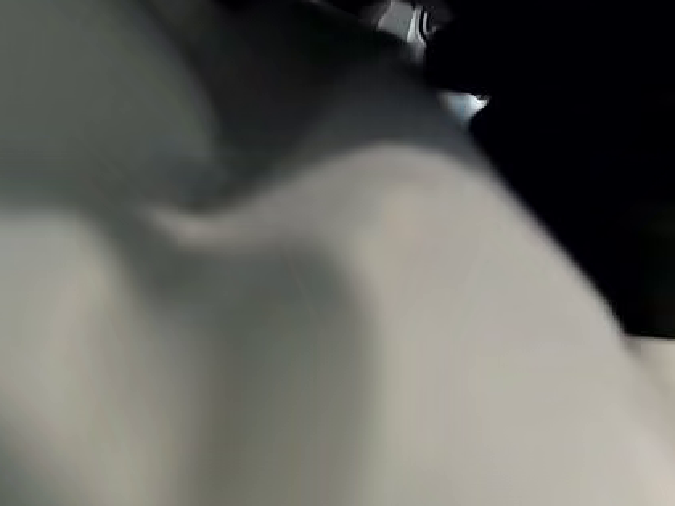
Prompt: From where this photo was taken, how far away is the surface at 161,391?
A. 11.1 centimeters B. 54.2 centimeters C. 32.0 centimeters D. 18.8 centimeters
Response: A. 11.1 centimeters

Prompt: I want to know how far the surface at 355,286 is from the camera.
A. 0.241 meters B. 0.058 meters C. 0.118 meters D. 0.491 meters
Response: C. 0.118 meters

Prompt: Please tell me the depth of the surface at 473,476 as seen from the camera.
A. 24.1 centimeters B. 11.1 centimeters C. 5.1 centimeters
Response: B. 11.1 centimeters

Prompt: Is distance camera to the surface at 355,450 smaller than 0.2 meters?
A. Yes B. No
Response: A. Yes

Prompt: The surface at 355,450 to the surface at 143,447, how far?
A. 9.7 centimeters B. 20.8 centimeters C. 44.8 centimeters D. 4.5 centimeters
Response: D. 4.5 centimeters

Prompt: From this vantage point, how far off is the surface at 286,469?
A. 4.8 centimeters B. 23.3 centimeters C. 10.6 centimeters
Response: C. 10.6 centimeters

